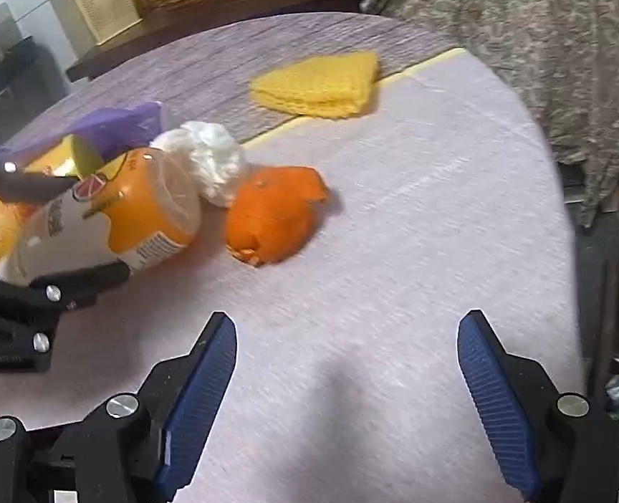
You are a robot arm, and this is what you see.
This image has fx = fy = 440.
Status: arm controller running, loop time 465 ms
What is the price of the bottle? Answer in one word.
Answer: Unknown
How far into the scene is the bottle @ (110, 216), counting from the camera, in centimeters?
Answer: approx. 20.2 centimetres
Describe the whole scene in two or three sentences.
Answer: A round table with a pale cover holds an orange crumpled item, a white crumpled item, a folded yellow cloth and a bottle with orange contents, with something purple behind the bottle. Two dark gripper fingers with blue pads reach in from the bottom, and another dark mechanical part is next to the bottle on the left. A patterned curtain hangs in the background at the top right.
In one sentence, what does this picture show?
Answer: It shows a gripper's view of a table with a few colourful crumpled or folded items and an orange and white bottle on it.
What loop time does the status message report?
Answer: 465 ms
